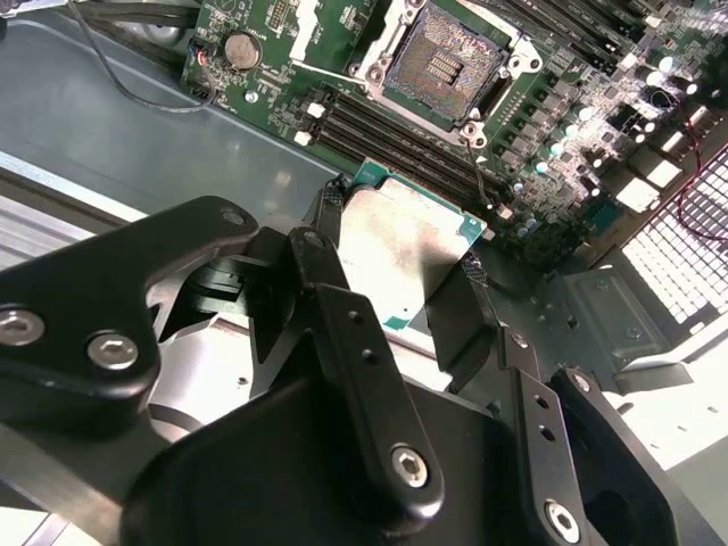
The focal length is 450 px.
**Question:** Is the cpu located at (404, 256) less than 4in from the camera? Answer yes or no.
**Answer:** no

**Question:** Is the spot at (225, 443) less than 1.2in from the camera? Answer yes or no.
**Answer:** no

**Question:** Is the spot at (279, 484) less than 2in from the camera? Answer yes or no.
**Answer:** no

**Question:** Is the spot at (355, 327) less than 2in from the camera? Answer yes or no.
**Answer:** no

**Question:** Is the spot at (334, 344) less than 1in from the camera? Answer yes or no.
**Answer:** no

